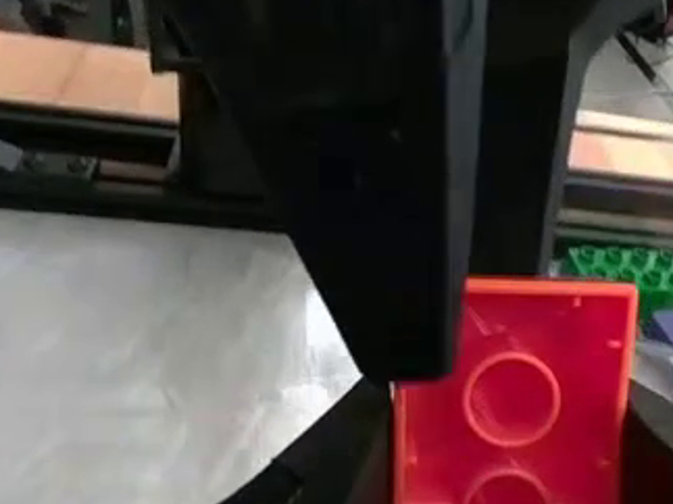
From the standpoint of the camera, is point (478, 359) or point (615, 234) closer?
point (478, 359)

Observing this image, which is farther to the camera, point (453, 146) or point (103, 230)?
point (103, 230)

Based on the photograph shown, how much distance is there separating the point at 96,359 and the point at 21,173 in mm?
107

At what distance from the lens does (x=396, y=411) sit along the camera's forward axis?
0.089 m

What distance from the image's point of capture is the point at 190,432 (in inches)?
10.75

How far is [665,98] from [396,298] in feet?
10.197

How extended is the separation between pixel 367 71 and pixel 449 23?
0.034 feet

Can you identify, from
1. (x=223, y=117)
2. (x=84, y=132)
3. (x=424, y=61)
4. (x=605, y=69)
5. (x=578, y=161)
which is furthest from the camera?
(x=605, y=69)

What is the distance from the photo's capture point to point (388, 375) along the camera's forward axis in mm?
86

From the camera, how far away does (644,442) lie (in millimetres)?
77

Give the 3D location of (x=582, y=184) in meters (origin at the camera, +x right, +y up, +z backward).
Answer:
(0.161, 0.044, -0.431)

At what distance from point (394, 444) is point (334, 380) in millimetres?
216

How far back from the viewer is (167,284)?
1.098 ft

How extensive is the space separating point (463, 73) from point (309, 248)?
0.092 feet

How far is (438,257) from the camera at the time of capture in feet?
0.258

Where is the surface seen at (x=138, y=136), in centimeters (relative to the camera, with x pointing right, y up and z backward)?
(-10.8, 6.3, -39.6)

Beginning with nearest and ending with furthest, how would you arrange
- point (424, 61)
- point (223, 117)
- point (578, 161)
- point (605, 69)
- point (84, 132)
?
point (424, 61) < point (223, 117) < point (84, 132) < point (578, 161) < point (605, 69)

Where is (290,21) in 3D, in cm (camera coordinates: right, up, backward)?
(-0.5, 2.6, -7.9)

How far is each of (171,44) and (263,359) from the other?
0.463 ft

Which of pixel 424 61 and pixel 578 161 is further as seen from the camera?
pixel 578 161

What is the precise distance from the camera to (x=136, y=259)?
34.6cm

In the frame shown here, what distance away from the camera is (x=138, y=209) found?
1.190 feet

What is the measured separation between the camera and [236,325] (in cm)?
32.0
